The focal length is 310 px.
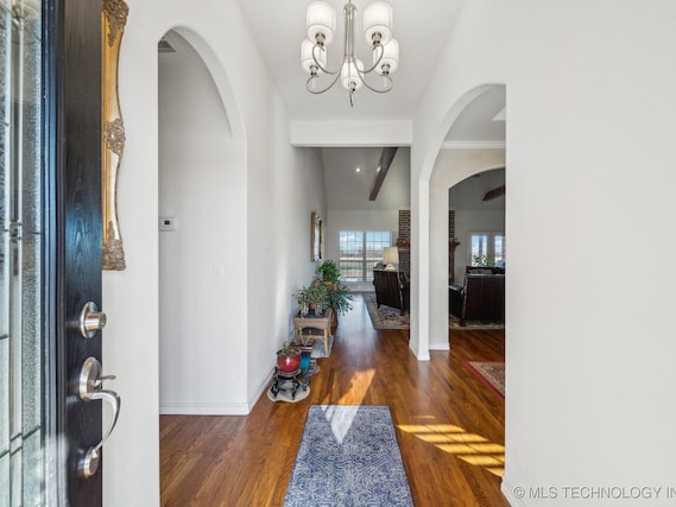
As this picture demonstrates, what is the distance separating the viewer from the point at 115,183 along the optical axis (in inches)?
41.2

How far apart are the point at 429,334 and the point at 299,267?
2.11m

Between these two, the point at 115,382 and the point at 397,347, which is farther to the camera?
the point at 397,347

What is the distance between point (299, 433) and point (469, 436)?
114 centimetres

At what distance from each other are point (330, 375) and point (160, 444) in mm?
1496

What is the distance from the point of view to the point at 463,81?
2.12 m

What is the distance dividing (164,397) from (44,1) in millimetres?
2527

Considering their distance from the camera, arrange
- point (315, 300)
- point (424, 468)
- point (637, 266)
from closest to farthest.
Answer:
point (637, 266)
point (424, 468)
point (315, 300)

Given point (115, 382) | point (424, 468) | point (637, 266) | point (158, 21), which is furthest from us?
point (424, 468)

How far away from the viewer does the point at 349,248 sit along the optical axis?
32.1 ft

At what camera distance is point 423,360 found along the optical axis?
353 cm

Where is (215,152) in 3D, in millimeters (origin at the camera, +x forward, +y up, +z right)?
(2392, 761, -918)

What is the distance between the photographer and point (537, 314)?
4.45 feet

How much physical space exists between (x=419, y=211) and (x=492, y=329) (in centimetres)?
262

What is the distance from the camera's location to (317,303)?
394cm

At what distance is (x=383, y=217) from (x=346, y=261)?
5.84 feet

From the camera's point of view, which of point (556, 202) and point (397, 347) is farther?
point (397, 347)

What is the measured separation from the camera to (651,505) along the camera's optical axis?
83cm

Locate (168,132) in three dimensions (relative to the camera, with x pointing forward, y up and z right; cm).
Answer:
(241, 92, -128)

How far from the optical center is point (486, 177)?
894 centimetres

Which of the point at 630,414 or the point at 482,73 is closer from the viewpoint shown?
the point at 630,414

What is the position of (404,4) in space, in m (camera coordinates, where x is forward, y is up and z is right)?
(2.12, 1.70, 0.46)

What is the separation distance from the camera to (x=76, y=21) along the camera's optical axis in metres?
0.66
